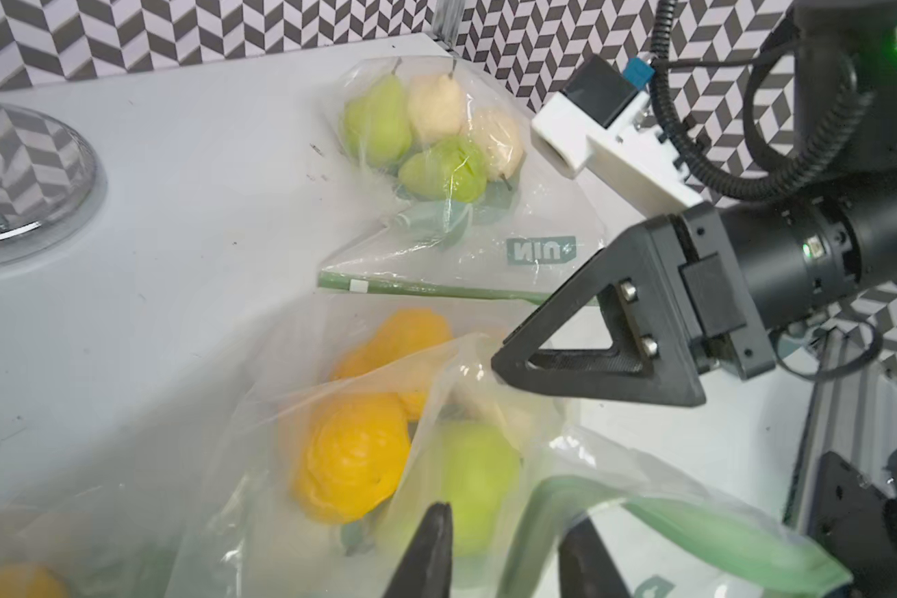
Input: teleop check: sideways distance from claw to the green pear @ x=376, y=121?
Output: 8.4 centimeters to the left
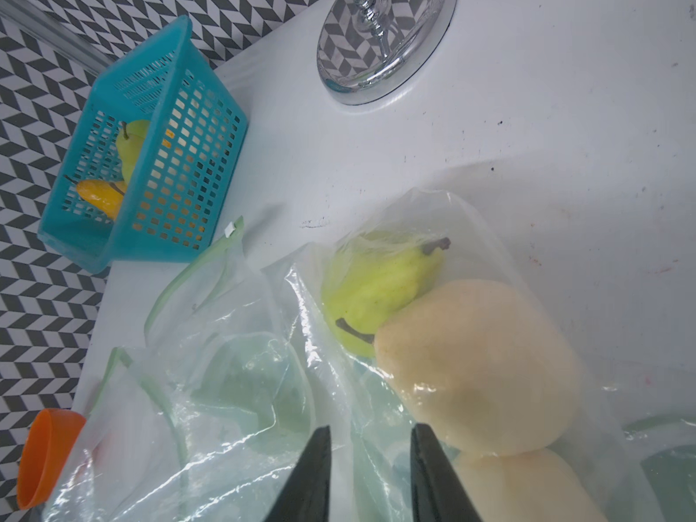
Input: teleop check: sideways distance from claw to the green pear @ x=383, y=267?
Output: 1.4 centimeters to the right
